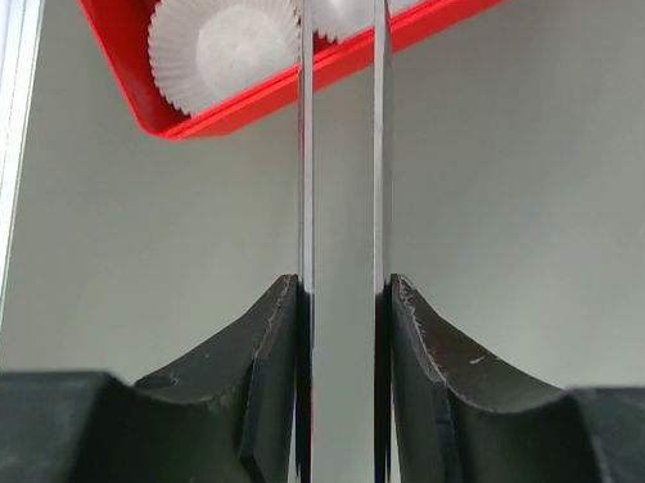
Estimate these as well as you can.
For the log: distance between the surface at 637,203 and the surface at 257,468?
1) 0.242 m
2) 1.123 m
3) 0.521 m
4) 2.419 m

1)

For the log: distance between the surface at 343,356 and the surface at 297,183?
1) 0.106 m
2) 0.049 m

1)

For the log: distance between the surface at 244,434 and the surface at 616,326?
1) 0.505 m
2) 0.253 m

2)

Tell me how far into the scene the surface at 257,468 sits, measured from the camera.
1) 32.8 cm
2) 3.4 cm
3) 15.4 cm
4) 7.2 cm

4)

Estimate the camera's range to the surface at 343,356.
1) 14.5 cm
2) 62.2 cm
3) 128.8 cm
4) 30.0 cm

4)

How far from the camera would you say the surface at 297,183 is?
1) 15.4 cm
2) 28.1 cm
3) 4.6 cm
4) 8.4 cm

2)

